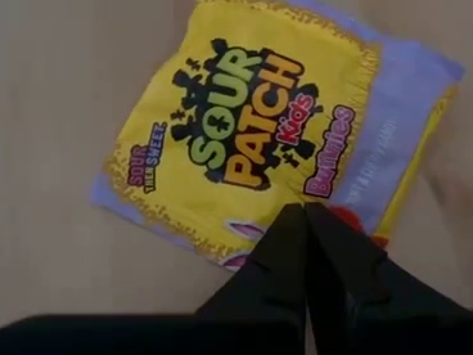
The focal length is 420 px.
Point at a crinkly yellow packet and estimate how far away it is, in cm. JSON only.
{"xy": [285, 115], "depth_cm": 11.1}
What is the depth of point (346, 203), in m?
0.108
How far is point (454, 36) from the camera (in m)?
0.127
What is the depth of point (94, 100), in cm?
12.1
